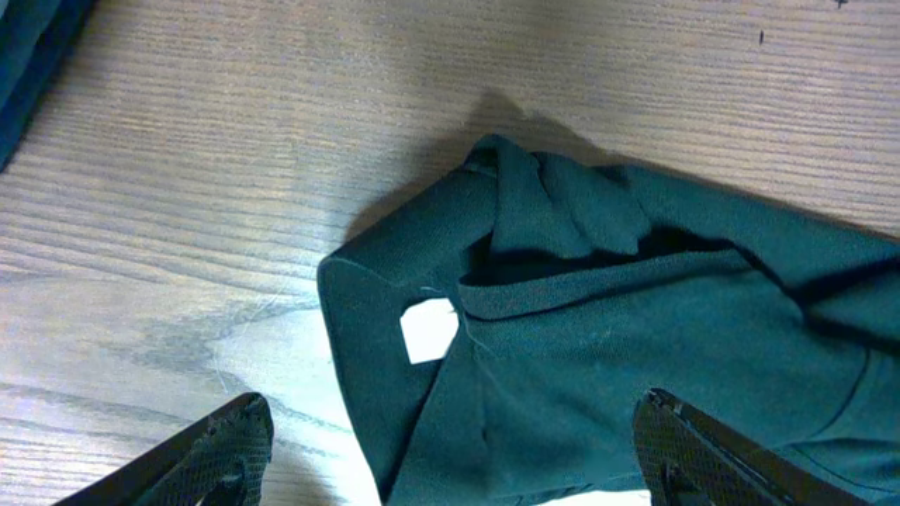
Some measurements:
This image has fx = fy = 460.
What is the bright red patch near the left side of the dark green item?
The patch there is white, not red, and it looks like a tag.
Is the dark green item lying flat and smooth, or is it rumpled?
It is rumpled, with creases and folds along its upper edge.
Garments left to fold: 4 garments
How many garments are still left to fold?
4 garments
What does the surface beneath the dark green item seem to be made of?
It seems to be made of wood, with a visible grain.
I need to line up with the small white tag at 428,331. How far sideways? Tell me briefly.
Around 1.3 cm left.
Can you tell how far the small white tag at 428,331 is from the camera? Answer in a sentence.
The small white tag at 428,331 sits about 23.2 cm away.
